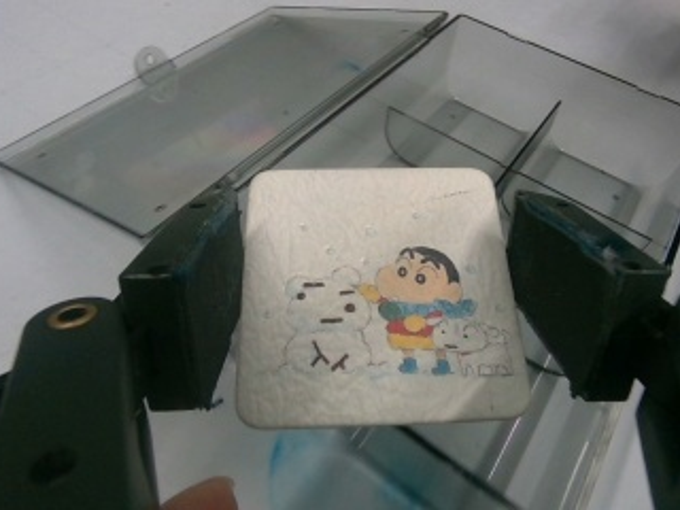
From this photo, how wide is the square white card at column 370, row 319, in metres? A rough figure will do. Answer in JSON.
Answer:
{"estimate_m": 0.05}
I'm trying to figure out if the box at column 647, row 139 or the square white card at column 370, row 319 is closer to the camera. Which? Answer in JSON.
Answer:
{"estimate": "square white card"}
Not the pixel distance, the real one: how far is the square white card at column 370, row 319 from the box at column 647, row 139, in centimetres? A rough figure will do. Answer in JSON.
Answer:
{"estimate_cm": 19}
